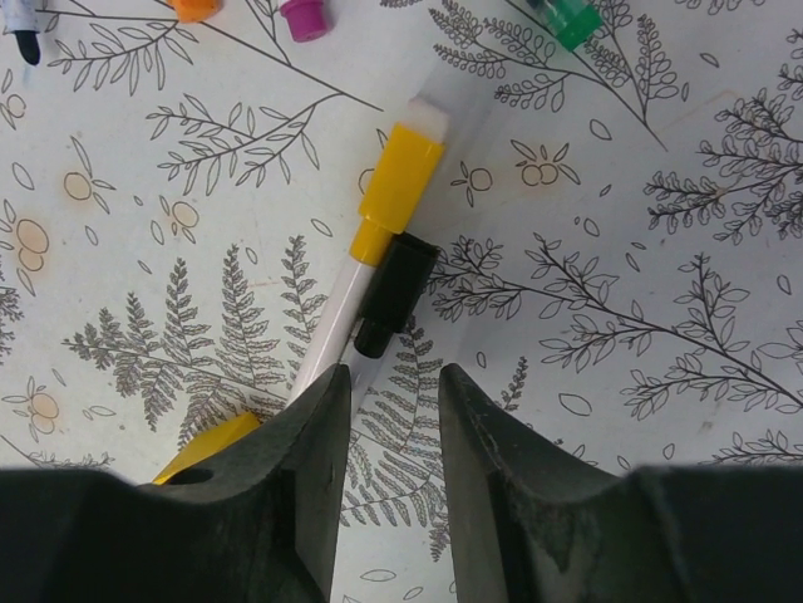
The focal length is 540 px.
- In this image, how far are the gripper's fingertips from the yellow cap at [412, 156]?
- 5.8 cm
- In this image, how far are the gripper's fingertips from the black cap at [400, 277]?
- 2.8 cm
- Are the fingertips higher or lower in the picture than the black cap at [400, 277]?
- lower
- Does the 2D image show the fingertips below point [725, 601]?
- no
